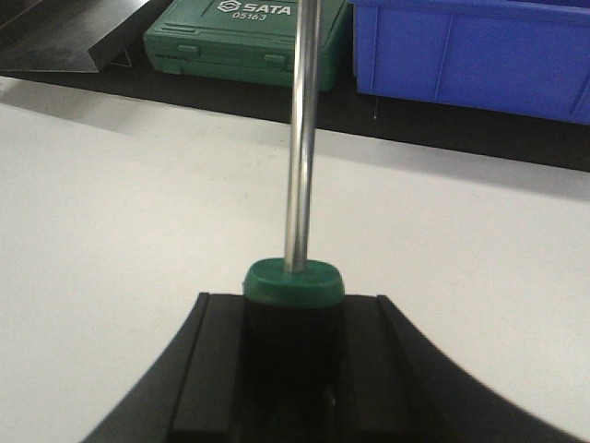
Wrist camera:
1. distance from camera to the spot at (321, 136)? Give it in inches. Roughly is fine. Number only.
30
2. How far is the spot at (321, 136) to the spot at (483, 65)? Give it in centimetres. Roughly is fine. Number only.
26
